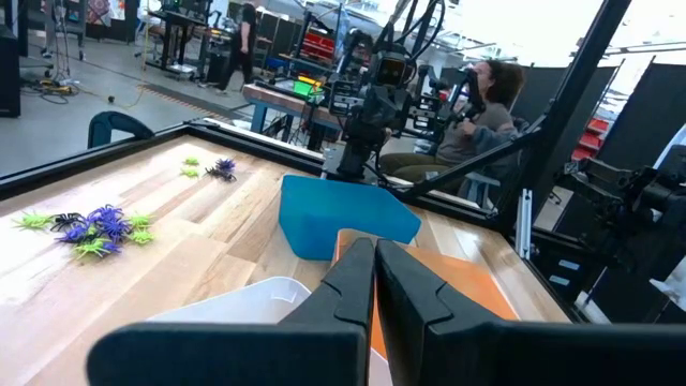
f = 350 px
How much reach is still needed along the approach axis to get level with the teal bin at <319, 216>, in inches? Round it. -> ~12 in
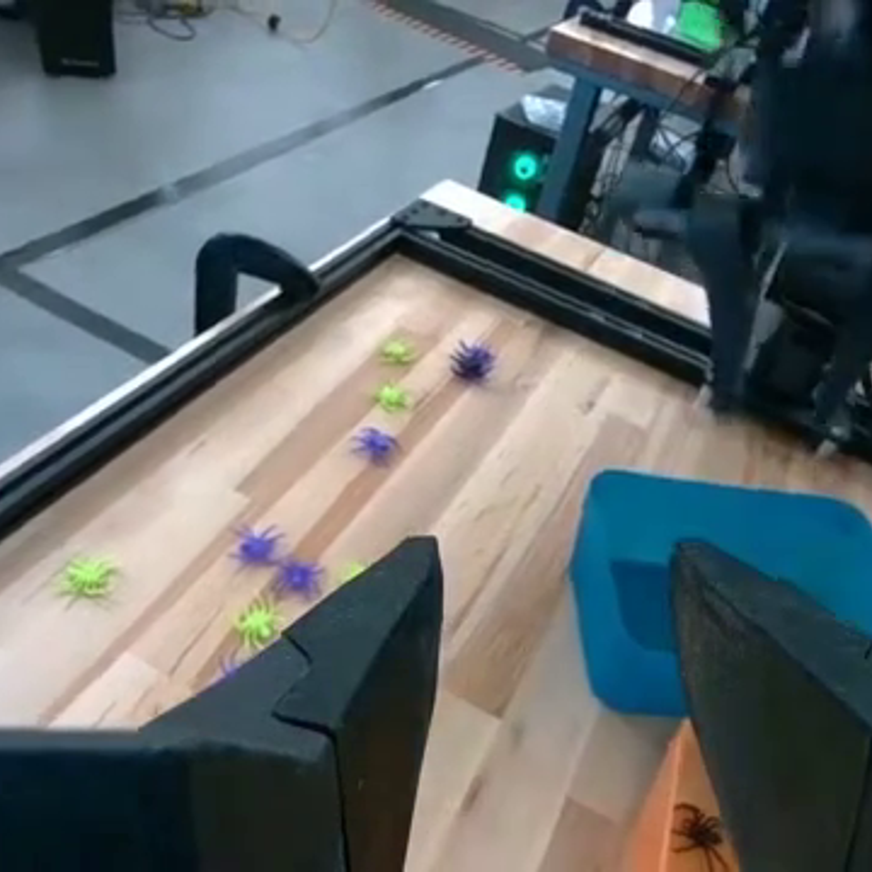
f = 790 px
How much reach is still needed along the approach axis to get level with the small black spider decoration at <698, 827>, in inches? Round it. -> ~8 in
